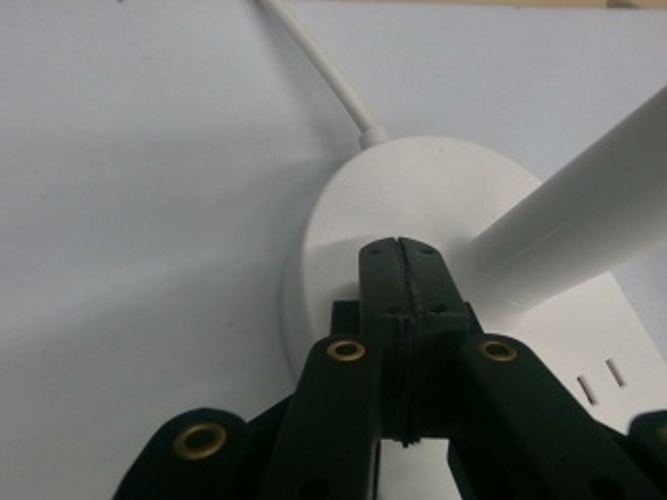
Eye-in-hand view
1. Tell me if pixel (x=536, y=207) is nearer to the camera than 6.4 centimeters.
nope
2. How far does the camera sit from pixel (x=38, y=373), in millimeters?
I'd estimate 114 millimeters.
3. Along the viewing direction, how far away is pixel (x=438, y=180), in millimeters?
Approximately 133 millimeters.
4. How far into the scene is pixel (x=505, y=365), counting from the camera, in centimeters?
Roughly 6.6 centimeters.
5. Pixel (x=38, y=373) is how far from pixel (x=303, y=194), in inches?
I get 3.5 inches.
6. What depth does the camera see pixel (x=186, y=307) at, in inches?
I'd say 5.1 inches.
